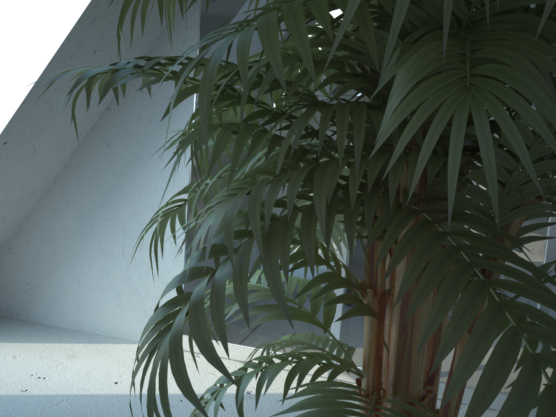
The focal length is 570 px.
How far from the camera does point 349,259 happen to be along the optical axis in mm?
1933

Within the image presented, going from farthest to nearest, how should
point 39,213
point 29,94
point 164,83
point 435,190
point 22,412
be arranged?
point 39,213
point 164,83
point 29,94
point 22,412
point 435,190

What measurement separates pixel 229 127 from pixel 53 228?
1870 mm

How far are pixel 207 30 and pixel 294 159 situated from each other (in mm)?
1535

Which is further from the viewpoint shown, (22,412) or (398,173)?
(22,412)

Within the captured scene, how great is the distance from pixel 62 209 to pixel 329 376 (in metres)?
1.79

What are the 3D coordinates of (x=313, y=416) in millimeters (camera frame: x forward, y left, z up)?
(578, -36, -211)

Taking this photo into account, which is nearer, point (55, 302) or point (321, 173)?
point (321, 173)

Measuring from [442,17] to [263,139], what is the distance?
206mm

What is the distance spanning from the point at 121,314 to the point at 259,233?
5.98 feet

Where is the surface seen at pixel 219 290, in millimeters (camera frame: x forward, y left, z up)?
(505, 53, -73)

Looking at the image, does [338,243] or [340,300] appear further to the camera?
[338,243]

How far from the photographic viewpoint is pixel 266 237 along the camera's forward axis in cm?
54

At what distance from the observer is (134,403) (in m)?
1.70

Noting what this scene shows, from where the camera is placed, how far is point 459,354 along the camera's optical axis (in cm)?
67

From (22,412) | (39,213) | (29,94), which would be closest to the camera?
(22,412)

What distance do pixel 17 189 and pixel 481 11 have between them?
1.93m

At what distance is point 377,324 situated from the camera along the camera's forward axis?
72 cm

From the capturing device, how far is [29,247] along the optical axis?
7.48 ft

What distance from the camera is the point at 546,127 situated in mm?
406

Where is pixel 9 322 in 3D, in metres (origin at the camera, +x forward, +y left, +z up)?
(2.28, 1.08, -0.46)

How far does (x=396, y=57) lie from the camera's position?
51cm

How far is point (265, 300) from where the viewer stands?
2030 mm
